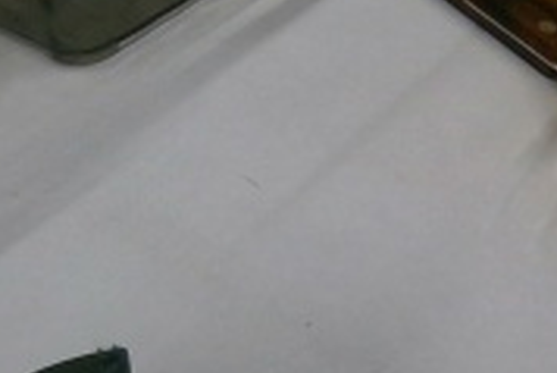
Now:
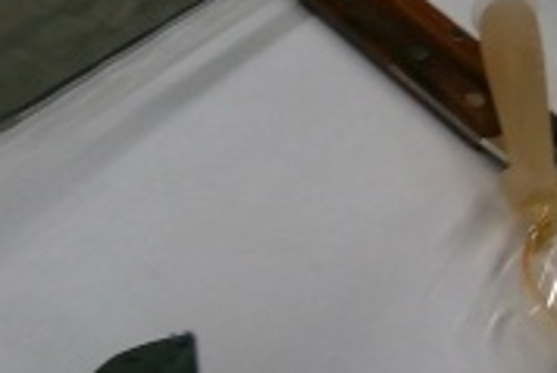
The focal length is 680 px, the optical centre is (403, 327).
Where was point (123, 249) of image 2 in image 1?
[222, 160]
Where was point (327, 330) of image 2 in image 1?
[415, 232]
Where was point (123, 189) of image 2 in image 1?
[218, 109]
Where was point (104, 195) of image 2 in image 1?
[201, 114]
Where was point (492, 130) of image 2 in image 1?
out of view
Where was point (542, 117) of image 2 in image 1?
out of view
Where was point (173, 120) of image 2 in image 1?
[260, 49]
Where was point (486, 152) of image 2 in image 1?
out of view
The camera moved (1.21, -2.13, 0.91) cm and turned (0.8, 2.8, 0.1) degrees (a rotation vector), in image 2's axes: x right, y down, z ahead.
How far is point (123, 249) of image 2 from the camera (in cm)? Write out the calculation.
In image 1: (222, 160)
Lens distortion: small
With the camera's turn undone = (222, 160) rotated by (-0.8, -2.8, -0.1) degrees = (186, 168)
Shift in y = 168 - 249 = -81 px
Pixels from centre = 168 - 327 = -159 px
Depth = (focal length * move down - pixels from centre * move ahead) / shift = (680 * (-2.13) - (-159) * 0.91) / (-81) = (-1448.4 - (-144.69)) / (-81) = -1303.71 / (-81) = 16.1 cm
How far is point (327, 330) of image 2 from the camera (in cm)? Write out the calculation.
In image 1: (415, 232)
Lens distortion: small
With the camera's turn undone = (415, 232) rotated by (-0.8, -2.8, -0.1) degrees = (382, 242)
Shift in y = 242 - 330 = -88 px
Pixels from centre = 242 - 327 = -85 px
Depth = (focal length * move down - pixels from centre * move ahead) / shift = (680 * (-2.13) - (-85) * 0.91) / (-88) = (-1448.4 - (-77.35)) / (-88) = -1371.05 / (-88) = 15.6 cm
